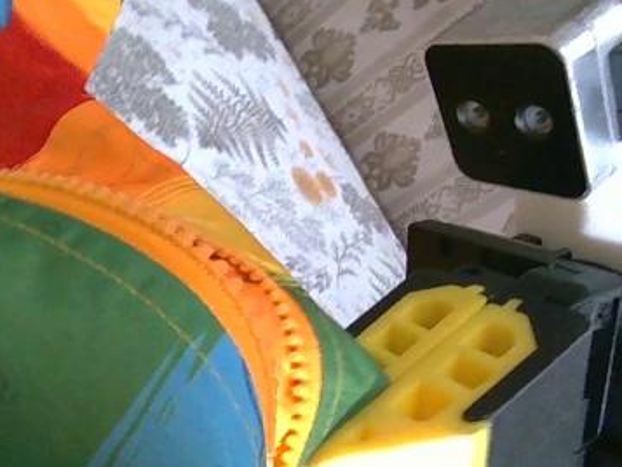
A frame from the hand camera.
[request] Give me the depth of the spot at (27, 394).
[reply] Looks like 3.5 inches.
[request] What's the as-the-crow-flies distance from the spot at (387, 420) to the spot at (396, 94)?
[reply] My estimate is 25.8 inches.
[request] How far back from the lens is the spot at (387, 420)?
[reply] I'd say 5.7 inches.
[request] Has the spot at (396, 94) got more than 10 inches of space between it and the camera? Yes or no?
[reply] yes
[request] please estimate depth for the spot at (607, 11)
[reply] 5.9 inches or so.
[request] Which one is deeper in the image, the spot at (422, 333) or the spot at (422, 77)?
[reply] My answer is the spot at (422, 77).
[request] How far into the scene is the spot at (250, 91), counting from the camera?
[reply] 24.6 inches or so.
[request] Between the spot at (27, 394) and the spot at (250, 91), how far is it?
[reply] ~21.9 inches
